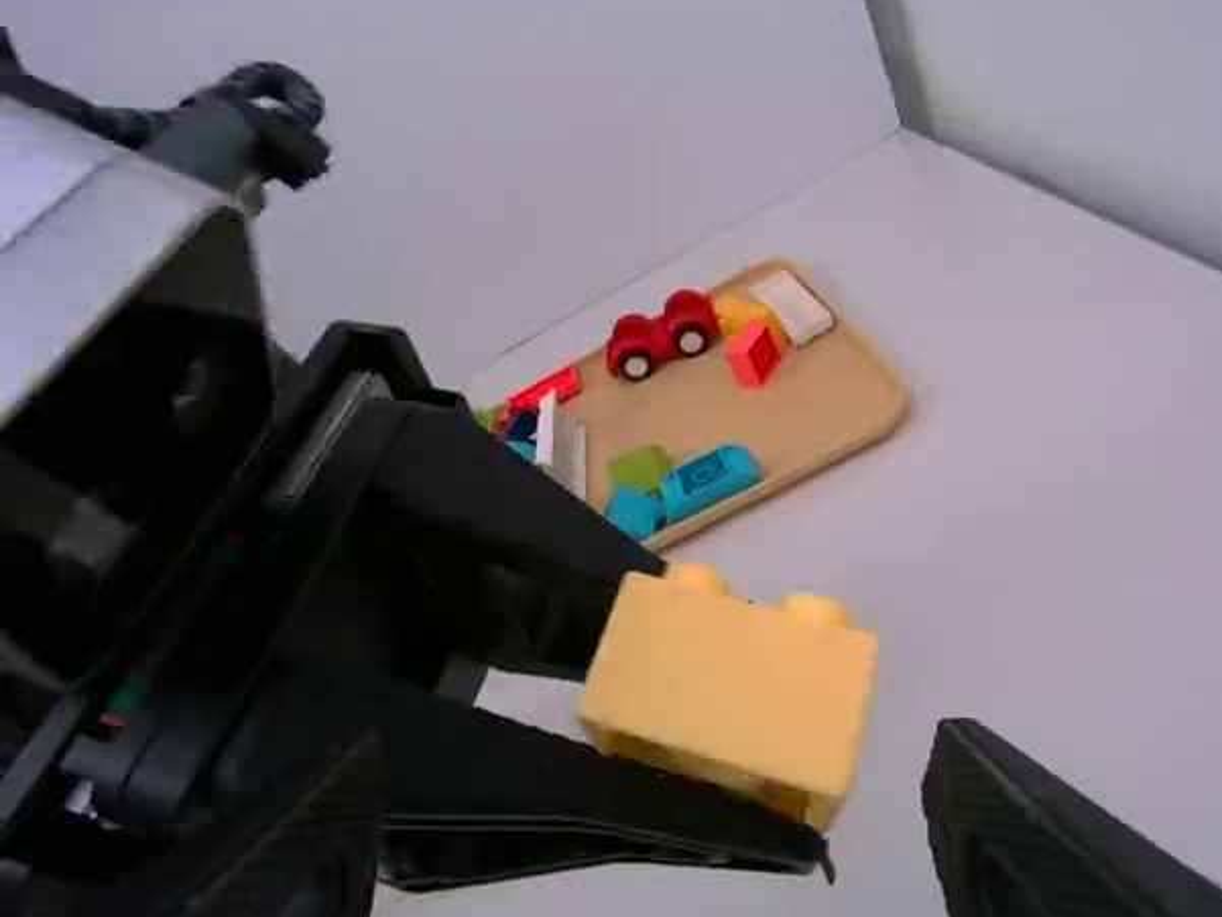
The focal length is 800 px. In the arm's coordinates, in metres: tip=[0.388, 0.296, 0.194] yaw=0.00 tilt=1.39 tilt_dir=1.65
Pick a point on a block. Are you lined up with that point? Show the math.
Block: at (716, 688)
Spot straight below the gripper: (658, 767)
Offset right in the picture: about 0.009 m
Offset up in the picture: about 0.005 m
Picture right, in the arm's axes = (cos(yaw), sin(yaw)) = (cos(0.00), sin(0.00)) = (1.000, 0.000)
Picture up, in the arm's axes = (-sin(yaw), cos(yaw)) = (0.000, 1.000)
Move = offset right * picture right + offset up * picture up = 0.009 * (1.000, 0.000) + 0.005 * (0.000, 1.000) = (0.009, 0.005) m
New position = tip + move = (0.388, 0.296) + (0.009, 0.005) = (0.397, 0.301) m
Length of the move = sqrt(0.009^2 + 0.005^2) = 0.010 m
Lined up (within 0.02 m)? 0.010 < 0.02, so yes
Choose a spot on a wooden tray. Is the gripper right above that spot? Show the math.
Wooden tray: at (834, 399)
Spot straight below the gripper: (658, 767)
Offset right in the picture: about 0.023 m
Offset up in the picture: about 0.382 m
Picture right, in the arm's axes = (cos(yaw), sin(yaw)) = (cos(0.00), sin(0.00)) = (1.000, 0.000)
Picture up, in the arm's axes = (-sin(yaw), cos(yaw)) = (0.000, 1.000)
Move = offset right * picture right + offset up * picture up = 0.023 * (1.000, 0.000) + 0.382 * (0.000, 1.000) = (0.023, 0.382) m
New position = tip + move = (0.388, 0.296) + (0.023, 0.382) = (0.411, 0.678) m
Length of the move = sqrt(0.023^2 + 0.382^2) = 0.383 m
Lined up (within 0.02 m)? 0.383 >= 0.02, so no
